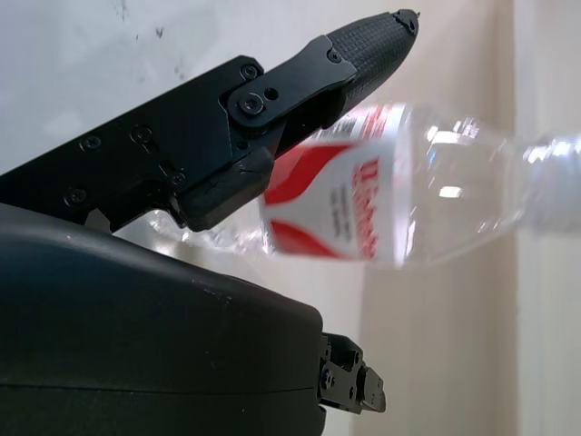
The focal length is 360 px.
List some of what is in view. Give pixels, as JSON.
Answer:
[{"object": "bottle", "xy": [408, 210]}]

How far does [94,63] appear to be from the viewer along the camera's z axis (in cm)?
14.3
